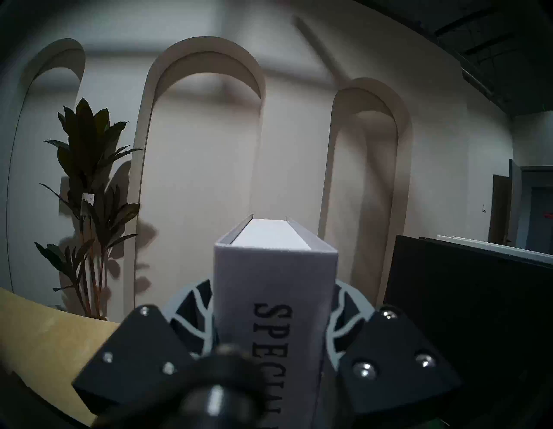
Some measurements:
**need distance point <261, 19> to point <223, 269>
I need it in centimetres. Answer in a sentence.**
Measured point to point, point <261, 19> and point <223, 269> are 191 cm apart.

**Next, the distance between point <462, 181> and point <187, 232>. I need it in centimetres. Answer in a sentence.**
From point <462, 181> to point <187, 232> it is 257 cm.

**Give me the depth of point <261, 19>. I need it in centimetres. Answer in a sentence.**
The distance between the lens and point <261, 19> is 133 cm.

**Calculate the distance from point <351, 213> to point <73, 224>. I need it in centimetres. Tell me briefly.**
Straight-line distance, point <351, 213> to point <73, 224>: 206 cm.

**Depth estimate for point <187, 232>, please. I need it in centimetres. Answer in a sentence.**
From the lens, point <187, 232> is about 151 cm away.

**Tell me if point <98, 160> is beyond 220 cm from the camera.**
no

